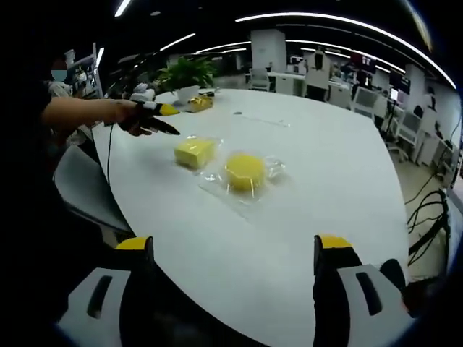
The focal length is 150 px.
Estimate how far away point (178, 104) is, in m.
1.009
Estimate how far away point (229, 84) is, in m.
4.867
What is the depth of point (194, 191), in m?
0.322
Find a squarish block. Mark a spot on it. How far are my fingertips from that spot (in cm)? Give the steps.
Where the fingertips would meet: at (245, 234), depth ≈ 12.8 cm
Squarish block: at (194, 152), depth ≈ 36.3 cm
Ahead = object depth − fingertip depth = 36.3 − 12.8 = 23.5 cm
Right of the fingertips ≈ -10.6 cm
Down from the fingertips ≈ -10.1 cm
Total distance = √(ahead² + right² + down²) = √(23.5² + (-10.6)² + (-10.1)²) = 27.7 cm
